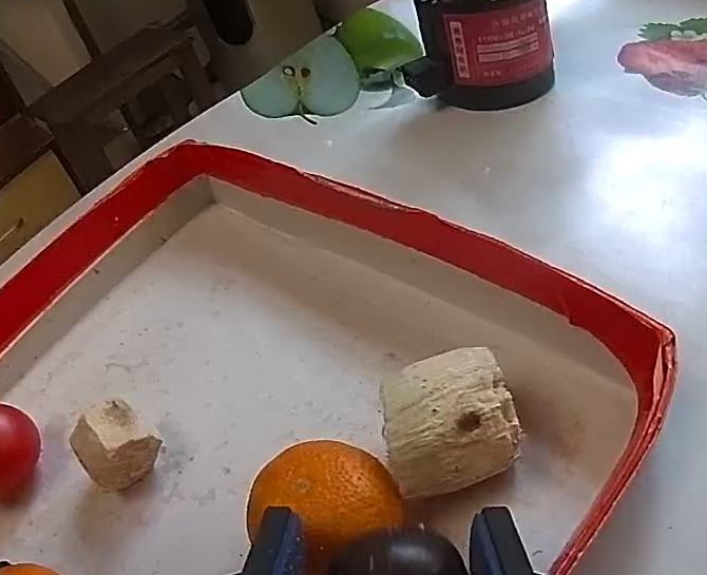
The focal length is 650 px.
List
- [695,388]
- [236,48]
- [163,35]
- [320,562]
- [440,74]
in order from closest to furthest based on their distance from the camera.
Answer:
[320,562]
[695,388]
[440,74]
[163,35]
[236,48]

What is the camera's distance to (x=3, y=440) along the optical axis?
6.90 inches

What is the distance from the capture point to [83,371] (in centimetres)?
21.7

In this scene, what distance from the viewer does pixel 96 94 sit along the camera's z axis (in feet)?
4.295

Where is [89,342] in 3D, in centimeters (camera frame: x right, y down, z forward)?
(-9.8, 1.9, 22.7)

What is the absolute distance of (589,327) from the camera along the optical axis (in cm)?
15.6

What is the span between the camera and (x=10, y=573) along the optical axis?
13.8 centimetres

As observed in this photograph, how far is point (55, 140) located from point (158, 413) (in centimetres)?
155.8

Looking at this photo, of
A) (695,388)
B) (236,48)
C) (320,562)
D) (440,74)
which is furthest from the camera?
(236,48)

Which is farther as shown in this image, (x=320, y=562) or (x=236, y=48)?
(x=236, y=48)

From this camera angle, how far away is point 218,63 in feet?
6.260

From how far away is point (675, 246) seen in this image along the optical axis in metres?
0.192

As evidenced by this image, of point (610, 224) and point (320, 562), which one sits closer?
point (320, 562)

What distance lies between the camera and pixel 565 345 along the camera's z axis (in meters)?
0.166

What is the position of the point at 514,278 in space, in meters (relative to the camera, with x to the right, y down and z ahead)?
(0.042, -0.003, 0.168)

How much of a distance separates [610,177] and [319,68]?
0.499 feet

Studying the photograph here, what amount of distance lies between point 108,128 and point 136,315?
4.248 feet

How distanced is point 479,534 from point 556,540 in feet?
0.142

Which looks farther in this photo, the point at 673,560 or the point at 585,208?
the point at 585,208

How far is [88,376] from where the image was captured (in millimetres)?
215

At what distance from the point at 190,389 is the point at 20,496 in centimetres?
6.9

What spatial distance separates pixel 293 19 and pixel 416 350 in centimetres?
187.3

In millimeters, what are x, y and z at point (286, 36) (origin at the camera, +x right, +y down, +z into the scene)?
(-205, -763, 1862)
